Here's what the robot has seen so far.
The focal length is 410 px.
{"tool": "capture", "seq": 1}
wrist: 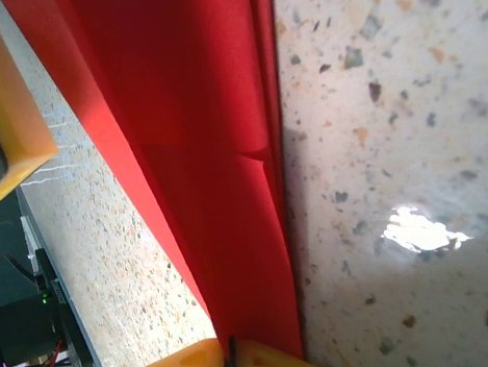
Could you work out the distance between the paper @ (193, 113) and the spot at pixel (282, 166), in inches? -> Approx. 0.7 inches
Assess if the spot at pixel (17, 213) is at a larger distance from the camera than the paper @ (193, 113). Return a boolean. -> True
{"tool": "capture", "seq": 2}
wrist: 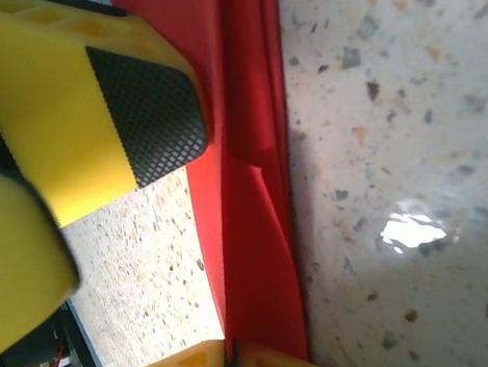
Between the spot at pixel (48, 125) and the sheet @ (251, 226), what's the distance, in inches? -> Approx. 1.8 inches
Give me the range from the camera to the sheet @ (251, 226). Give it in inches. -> Approx. 2.9 inches
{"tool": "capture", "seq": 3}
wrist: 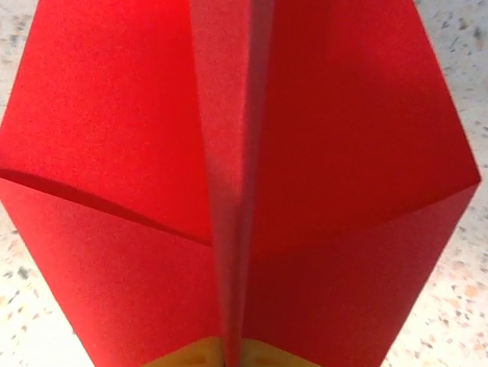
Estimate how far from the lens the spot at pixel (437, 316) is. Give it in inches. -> Approx. 5.7 inches
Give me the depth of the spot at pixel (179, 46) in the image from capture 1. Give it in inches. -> Approx. 2.9 inches
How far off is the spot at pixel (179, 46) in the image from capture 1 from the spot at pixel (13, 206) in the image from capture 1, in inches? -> Approx. 27.2 inches
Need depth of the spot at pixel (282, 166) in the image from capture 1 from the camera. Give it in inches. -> Approx. 2.9 inches
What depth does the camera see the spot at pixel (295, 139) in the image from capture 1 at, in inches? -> Approx. 2.7 inches
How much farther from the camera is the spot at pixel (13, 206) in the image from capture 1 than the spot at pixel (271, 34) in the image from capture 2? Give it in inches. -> 23.1 inches
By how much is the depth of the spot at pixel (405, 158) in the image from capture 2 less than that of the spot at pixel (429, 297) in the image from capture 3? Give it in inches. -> 3.5 inches
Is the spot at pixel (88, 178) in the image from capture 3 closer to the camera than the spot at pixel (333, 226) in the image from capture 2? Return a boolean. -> False
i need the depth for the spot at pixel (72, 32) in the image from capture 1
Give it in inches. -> Approx. 2.8 inches
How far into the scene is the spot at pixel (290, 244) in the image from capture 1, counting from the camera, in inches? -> Approx. 3.0 inches
